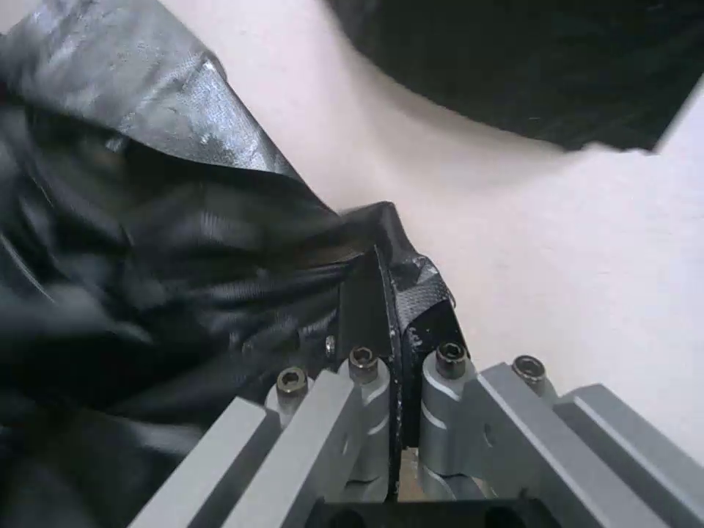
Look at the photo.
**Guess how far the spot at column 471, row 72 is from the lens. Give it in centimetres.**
27.7

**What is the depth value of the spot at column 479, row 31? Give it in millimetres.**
259

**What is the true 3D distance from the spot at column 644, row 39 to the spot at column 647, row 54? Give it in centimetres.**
0.8

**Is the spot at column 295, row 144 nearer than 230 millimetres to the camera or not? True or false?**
False

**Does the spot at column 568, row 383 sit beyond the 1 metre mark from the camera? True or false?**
False

